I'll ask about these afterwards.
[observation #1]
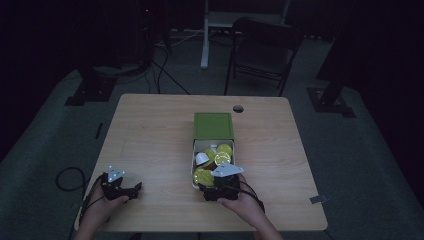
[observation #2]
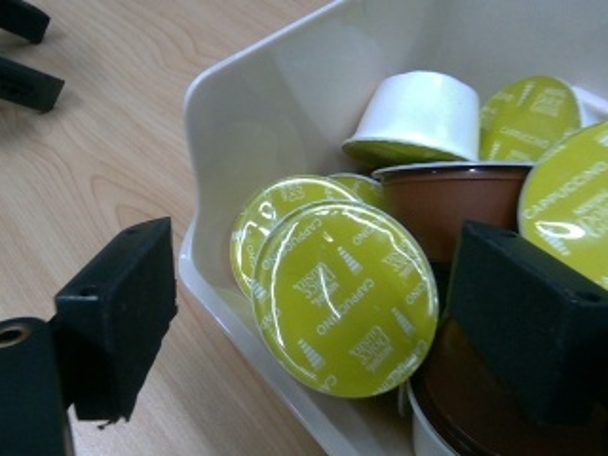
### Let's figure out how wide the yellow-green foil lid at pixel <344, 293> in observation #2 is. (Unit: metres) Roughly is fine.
0.05 metres

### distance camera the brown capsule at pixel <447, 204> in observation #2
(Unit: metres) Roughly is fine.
0.11 metres

